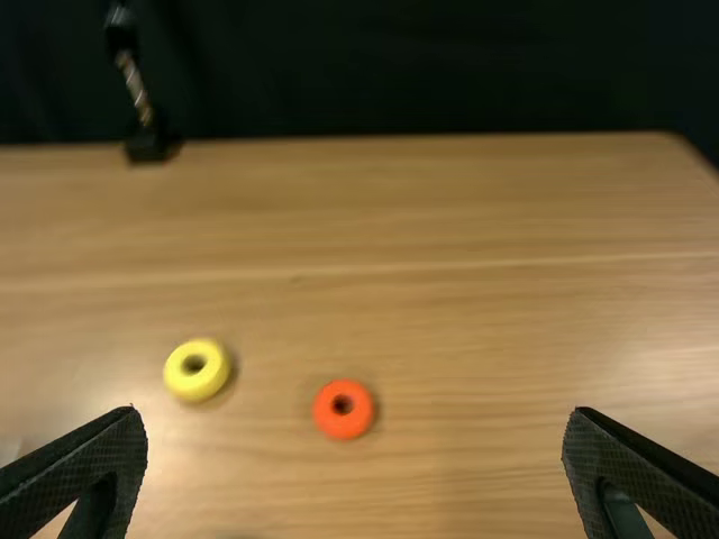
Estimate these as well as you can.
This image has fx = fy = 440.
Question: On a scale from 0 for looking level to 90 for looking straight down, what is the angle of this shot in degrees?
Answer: Approximately 48 deg.

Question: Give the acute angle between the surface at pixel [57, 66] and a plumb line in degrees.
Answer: Approximately 3 deg.

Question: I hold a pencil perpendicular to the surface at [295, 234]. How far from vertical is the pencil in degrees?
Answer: Approximately 0 deg.

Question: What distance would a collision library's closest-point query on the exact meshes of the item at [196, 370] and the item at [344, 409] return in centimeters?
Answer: Approximately 7.1 cm.

